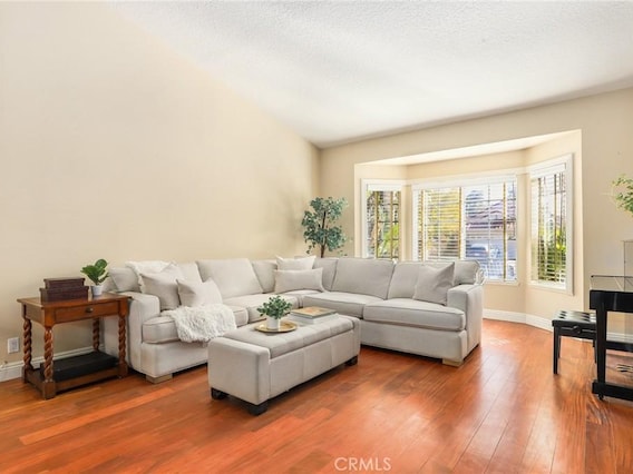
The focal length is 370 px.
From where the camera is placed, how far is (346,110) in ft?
17.0

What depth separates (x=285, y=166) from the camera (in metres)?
5.92

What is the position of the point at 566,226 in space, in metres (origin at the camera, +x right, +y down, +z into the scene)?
(3.05, -0.13, 4.50)

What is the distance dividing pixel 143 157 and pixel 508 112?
448cm

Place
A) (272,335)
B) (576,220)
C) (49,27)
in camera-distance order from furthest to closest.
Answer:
(576,220) → (49,27) → (272,335)

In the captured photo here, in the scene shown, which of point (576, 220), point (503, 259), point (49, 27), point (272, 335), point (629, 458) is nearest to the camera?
point (629, 458)

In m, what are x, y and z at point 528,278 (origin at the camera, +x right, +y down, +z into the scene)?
(2.97, 0.59, 5.15)

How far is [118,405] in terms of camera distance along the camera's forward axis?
8.62 feet

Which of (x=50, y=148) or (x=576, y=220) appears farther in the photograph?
(x=576, y=220)

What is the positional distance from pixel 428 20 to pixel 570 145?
254 cm

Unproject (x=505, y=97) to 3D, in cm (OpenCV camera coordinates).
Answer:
(221, -164, 431)

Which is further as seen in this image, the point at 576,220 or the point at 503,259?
the point at 503,259

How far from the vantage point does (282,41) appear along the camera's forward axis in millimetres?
3875

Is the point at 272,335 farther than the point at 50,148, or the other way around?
the point at 50,148

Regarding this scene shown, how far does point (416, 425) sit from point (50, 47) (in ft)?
14.4

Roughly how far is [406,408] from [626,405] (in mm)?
1566

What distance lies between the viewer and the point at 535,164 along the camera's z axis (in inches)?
196

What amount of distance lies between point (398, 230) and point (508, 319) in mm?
2122

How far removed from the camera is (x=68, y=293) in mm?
2977

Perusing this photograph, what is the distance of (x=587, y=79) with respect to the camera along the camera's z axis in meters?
3.86

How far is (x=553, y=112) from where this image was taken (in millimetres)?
4375

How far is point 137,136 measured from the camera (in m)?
4.00

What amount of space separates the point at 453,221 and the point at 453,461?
14.4ft
